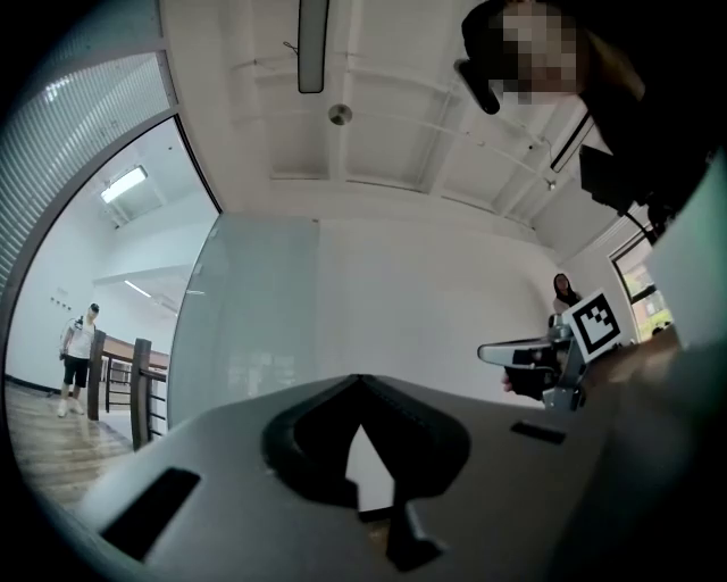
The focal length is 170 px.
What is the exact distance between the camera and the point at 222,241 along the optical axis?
1075 mm

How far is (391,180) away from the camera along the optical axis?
246.9 cm

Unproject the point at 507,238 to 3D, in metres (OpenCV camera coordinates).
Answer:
(2.177, -0.766, 2.067)

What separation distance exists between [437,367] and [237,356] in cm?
131.5

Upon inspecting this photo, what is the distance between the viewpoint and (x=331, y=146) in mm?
1797

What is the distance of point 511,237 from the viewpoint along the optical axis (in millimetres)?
2584

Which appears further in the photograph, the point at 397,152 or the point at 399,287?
the point at 397,152

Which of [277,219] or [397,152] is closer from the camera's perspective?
[277,219]

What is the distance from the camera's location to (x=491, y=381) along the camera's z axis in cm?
114.5

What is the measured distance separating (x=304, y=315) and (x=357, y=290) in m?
0.434

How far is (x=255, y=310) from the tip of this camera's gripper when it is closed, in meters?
1.083

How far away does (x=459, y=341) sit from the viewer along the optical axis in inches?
49.43

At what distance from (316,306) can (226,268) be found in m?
0.691

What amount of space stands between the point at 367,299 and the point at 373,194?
1.824 meters

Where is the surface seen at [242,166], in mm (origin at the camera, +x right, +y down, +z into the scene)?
(-1225, -1261, 1325)

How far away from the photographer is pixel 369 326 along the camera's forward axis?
1180 millimetres

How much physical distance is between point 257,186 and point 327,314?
1.894 m

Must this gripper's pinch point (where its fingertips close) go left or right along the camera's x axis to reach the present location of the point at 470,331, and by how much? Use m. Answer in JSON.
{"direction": "right", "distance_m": 0.930}

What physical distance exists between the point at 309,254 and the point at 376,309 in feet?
2.115

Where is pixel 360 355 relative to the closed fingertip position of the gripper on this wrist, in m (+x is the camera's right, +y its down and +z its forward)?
(-0.016, 0.381, 0.974)

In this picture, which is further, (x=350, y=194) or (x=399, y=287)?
(x=350, y=194)

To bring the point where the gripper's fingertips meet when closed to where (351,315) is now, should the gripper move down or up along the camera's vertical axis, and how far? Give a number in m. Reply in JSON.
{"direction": "down", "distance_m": 0.131}

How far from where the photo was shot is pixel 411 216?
228.5 centimetres

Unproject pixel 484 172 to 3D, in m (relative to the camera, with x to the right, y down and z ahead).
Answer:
(2.034, -1.945, 2.161)

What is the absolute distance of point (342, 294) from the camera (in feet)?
4.082
